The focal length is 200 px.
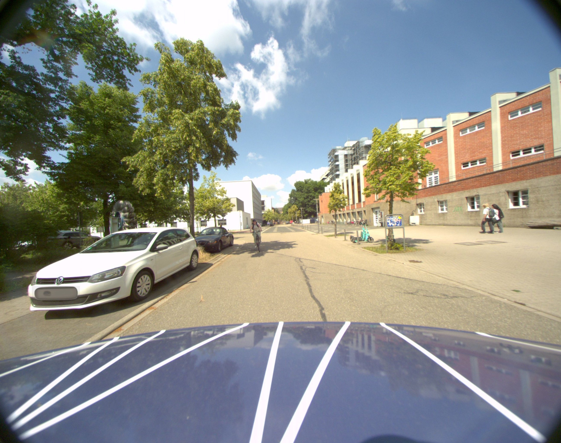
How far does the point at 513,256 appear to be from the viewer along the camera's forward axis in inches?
269

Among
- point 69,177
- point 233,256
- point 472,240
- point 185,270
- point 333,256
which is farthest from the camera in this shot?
point 69,177

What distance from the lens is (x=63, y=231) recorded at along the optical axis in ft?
31.1

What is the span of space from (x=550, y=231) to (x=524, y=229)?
1305 mm

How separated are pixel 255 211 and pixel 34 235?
60.6 meters

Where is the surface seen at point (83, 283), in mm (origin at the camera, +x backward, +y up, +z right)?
(-3225, -986, -3243)

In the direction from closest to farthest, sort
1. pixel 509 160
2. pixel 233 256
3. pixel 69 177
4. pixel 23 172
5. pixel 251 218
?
pixel 233 256
pixel 69 177
pixel 23 172
pixel 509 160
pixel 251 218

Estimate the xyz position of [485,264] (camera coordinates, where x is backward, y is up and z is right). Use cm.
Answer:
(-616, -126, 638)

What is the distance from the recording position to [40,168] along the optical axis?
12424mm

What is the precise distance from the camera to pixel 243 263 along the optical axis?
7.94 m

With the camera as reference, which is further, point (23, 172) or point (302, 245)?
point (23, 172)

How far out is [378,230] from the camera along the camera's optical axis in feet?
70.6

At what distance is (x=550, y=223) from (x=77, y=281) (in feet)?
66.5

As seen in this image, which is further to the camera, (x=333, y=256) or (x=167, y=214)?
(x=167, y=214)

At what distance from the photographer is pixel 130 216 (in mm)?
11750

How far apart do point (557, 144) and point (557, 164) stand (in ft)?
21.7

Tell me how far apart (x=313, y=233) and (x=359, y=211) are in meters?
16.5

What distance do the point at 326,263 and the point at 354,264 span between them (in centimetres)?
101

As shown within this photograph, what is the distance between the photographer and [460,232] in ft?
47.0

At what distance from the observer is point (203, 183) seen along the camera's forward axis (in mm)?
28131

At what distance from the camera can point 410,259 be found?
293 inches

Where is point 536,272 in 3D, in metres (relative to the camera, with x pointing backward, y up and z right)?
(-5.14, -1.26, 6.64)

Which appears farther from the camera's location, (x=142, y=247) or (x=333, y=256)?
(x=333, y=256)
